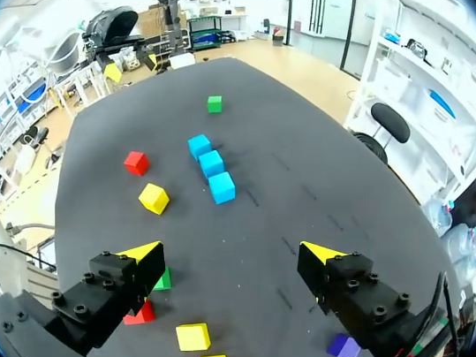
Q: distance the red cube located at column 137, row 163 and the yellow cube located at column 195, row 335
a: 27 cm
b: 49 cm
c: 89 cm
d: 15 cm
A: a
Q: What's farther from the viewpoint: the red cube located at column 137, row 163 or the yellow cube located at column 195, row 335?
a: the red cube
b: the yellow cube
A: a
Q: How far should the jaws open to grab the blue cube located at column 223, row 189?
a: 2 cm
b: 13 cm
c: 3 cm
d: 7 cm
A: c
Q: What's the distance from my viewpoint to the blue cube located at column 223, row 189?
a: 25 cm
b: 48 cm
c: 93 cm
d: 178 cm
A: a
